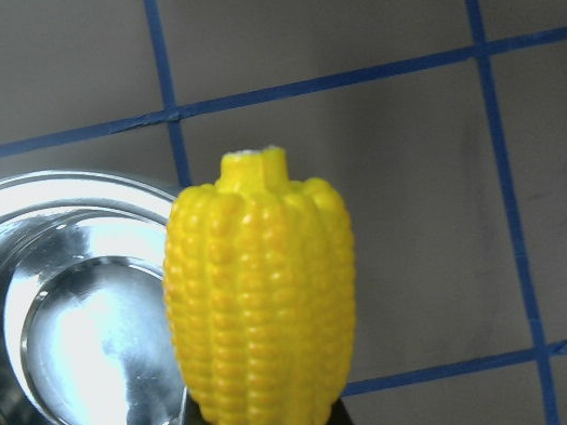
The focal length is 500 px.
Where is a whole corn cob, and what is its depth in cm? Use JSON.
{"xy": [260, 269], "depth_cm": 11.5}
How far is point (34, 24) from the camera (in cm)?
39.0
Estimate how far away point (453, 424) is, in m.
0.392
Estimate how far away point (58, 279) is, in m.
0.362
